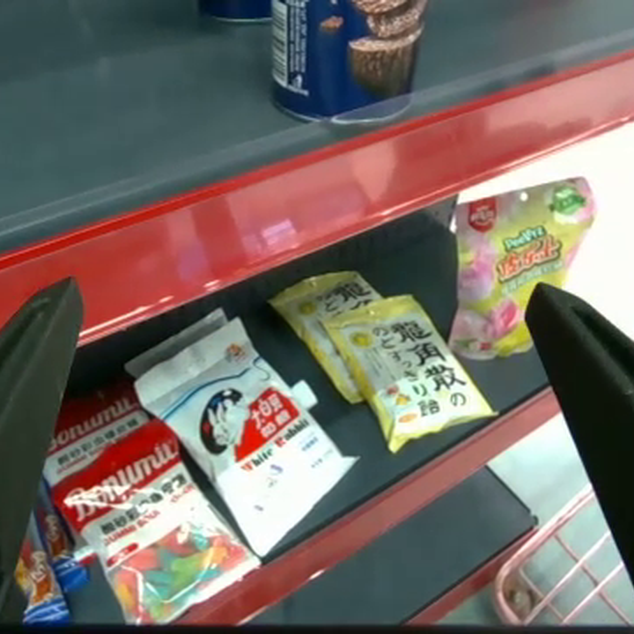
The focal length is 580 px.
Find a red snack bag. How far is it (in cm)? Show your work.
Position in the image: (131, 502)
Edge pixels: (105, 449), (198, 600)
Span in pixels = sqrt((198 - 105)**2 + (600 - 449)**2) = 177 px
Real span ~ 16.3 cm
Distance = focal length * real span / span in pixels = 580 * 16.3 / 177 = 53.4 cm
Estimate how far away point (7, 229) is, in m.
0.20
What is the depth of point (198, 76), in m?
0.30
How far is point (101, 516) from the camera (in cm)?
51.7
